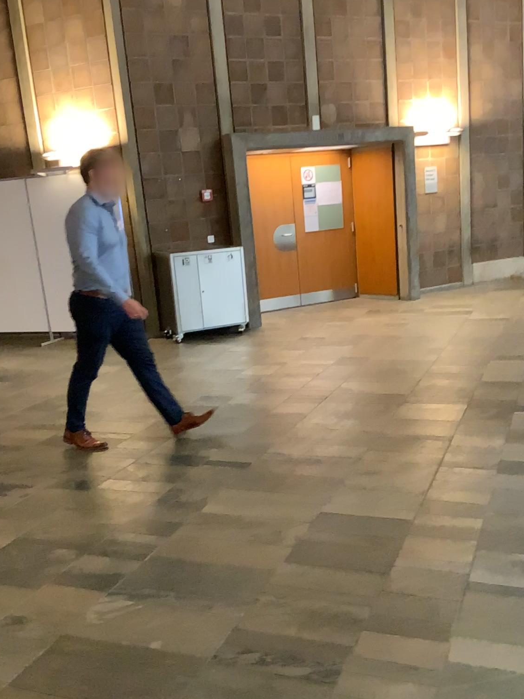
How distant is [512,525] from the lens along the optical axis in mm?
3215

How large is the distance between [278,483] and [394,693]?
5.90 feet

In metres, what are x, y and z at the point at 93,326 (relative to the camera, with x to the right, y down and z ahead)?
(-1.03, -0.14, 4.59)

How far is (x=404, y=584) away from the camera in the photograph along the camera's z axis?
2822mm

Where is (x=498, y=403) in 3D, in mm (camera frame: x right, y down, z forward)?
(1587, 360, 4932)

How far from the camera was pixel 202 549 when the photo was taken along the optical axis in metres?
3.27

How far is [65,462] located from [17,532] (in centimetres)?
97

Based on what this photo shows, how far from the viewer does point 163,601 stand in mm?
2858

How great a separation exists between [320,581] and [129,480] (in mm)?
1637

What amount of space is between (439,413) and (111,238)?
2.34 meters

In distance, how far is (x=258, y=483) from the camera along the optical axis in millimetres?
3970

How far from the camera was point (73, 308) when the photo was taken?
4610 mm

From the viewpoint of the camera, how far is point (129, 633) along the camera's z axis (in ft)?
8.73

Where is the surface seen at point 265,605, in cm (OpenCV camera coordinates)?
(1, 97, 277)

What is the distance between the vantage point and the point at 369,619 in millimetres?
2616

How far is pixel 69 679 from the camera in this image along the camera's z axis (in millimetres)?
2427
